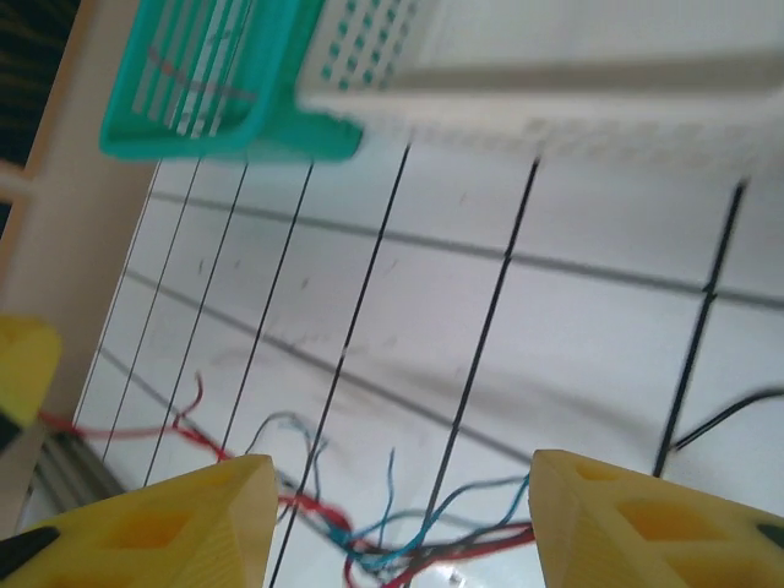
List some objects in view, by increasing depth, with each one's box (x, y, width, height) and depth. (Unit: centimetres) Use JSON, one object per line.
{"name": "black cable", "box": [670, 387, 114, 64], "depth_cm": 18.8}
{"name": "white plastic basket", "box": [299, 0, 485, 173], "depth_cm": 22.8}
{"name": "black cable", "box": [300, 513, 229, 46], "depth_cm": 26.5}
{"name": "black cable", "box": [383, 527, 150, 55], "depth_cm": 26.7}
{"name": "blue wire", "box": [349, 475, 180, 93], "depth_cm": 28.3}
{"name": "blue wire", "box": [281, 418, 47, 83], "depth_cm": 35.1}
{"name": "teal plastic basket", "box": [100, 0, 261, 160], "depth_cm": 47.2}

